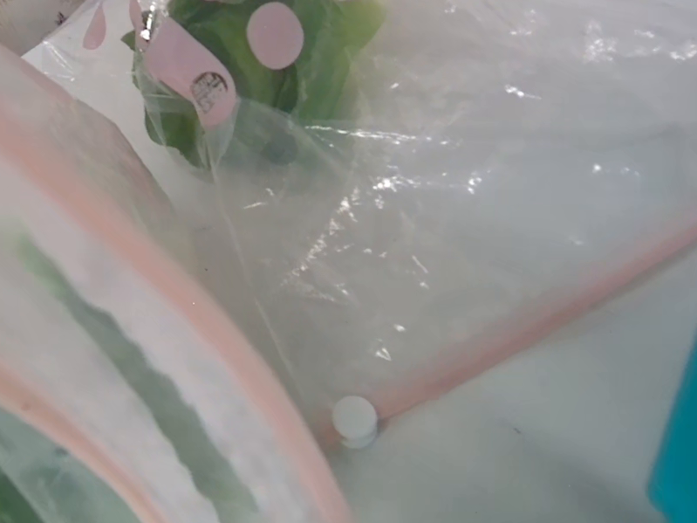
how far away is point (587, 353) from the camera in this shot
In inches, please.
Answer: around 9.7 in
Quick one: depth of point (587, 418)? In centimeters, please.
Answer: around 23.1 cm
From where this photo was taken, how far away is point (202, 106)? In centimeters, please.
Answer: around 24.1 cm
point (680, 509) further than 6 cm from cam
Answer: yes
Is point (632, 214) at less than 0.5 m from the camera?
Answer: yes
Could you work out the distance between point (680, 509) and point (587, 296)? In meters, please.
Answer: around 0.160 m
